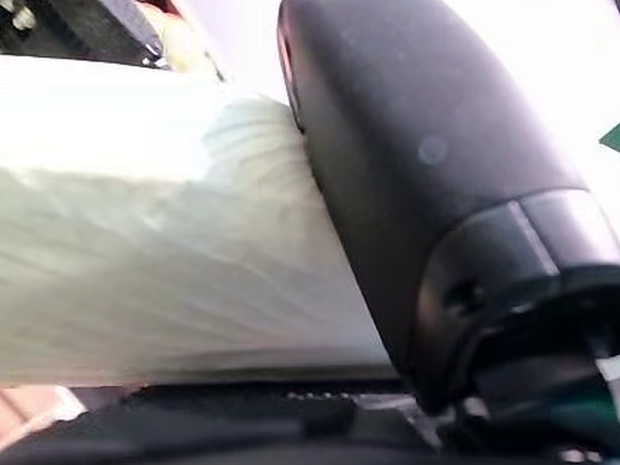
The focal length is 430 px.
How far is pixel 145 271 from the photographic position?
0.08m

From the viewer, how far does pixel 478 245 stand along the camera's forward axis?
0.177 feet

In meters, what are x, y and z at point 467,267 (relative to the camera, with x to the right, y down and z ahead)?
(0.020, 0.004, 0.054)

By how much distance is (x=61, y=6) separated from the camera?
0.14 metres

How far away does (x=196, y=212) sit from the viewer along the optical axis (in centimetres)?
7.9

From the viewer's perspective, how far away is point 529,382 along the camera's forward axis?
0.186 ft

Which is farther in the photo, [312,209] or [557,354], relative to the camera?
[312,209]

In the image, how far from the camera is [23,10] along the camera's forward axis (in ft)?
0.46

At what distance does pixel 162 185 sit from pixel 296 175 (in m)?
0.02

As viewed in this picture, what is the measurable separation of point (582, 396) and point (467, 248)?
0.03 metres

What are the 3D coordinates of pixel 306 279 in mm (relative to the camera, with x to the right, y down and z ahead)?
(-1, 9, 83)

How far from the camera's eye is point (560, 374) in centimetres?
5.7

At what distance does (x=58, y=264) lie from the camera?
0.08m

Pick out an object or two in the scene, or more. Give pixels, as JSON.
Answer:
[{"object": "stalk", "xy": [88, 269]}]
